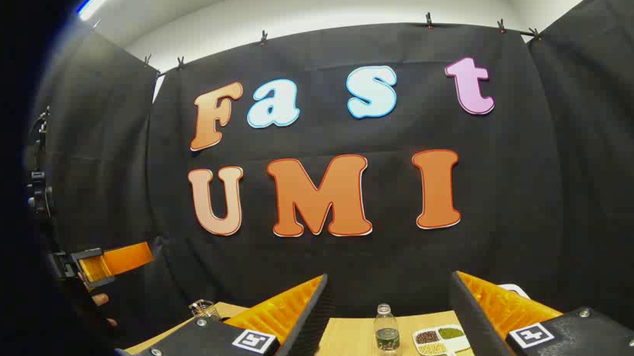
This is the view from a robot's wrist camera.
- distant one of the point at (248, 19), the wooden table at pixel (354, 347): the point at (248, 19)
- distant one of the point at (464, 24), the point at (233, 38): the point at (233, 38)
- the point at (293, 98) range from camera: 894 millimeters
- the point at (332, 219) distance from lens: 819 millimeters
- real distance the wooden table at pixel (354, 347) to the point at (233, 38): 1661 millimeters
